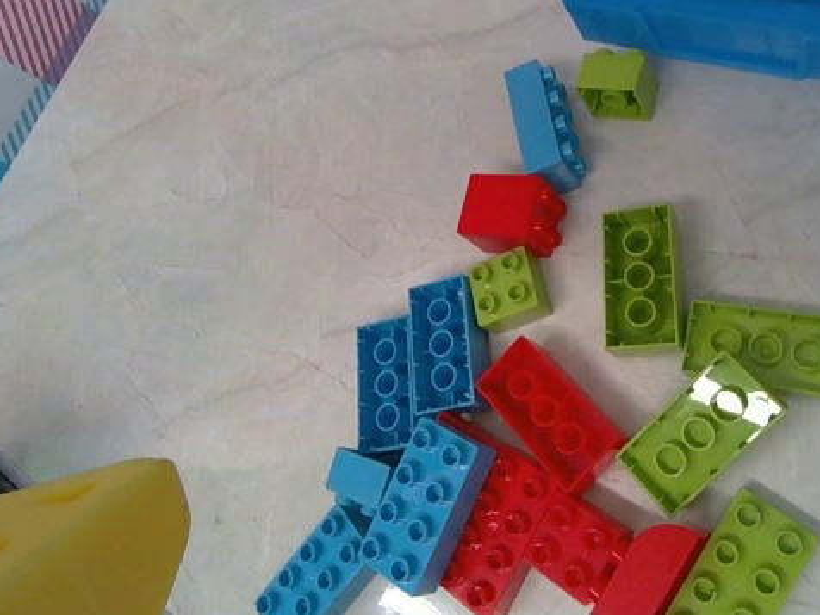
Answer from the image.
Hey, how wide's one of the legos? Answer in cm. No need to be exact. Digits only.
Answer:
3
Please estimate the real-world length of one of the legos, taking its longest visible dimension. Answer in cm. No need to be exact. Digits only.
Answer:
7
Depth estimate for the legos, please. Answer in cm. No need to be exact. Digits only.
Answer:
29
